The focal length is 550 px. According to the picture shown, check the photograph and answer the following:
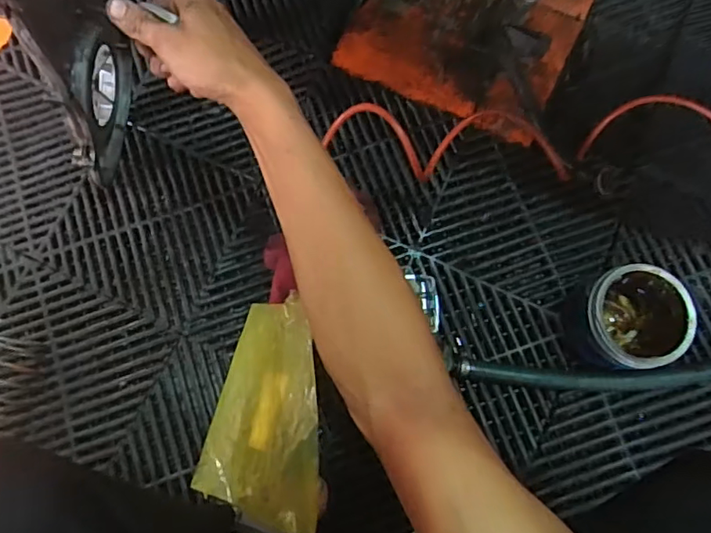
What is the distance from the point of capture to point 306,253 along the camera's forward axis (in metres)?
0.409

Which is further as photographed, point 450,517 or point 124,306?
point 124,306

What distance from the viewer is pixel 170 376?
2.036 ft

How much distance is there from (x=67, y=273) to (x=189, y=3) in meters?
0.378

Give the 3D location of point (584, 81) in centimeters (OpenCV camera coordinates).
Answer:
(29.8, -24.3, 72.4)

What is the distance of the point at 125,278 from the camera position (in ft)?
2.077

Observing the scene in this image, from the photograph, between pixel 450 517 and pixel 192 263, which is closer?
pixel 450 517

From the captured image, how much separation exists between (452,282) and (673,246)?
259 mm

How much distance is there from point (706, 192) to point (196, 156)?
0.607 metres

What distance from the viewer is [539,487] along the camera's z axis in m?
0.592

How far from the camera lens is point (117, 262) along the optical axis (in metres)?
0.636

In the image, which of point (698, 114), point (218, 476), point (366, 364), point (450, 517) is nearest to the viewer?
point (450, 517)

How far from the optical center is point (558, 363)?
632mm

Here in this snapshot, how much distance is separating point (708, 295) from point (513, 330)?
0.223 meters

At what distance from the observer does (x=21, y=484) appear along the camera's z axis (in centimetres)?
22.0

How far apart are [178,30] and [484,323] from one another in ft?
1.463

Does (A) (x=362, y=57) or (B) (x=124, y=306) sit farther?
(A) (x=362, y=57)

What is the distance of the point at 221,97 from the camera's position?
0.394 metres

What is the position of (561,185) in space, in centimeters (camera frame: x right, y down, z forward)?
(23.9, -9.7, 65.4)

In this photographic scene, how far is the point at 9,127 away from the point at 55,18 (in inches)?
11.61

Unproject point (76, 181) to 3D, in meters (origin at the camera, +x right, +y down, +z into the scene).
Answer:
(-0.342, -0.105, 0.653)

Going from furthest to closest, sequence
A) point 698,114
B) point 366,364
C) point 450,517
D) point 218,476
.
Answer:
point 698,114 > point 218,476 > point 366,364 > point 450,517

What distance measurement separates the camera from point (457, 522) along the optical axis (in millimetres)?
311
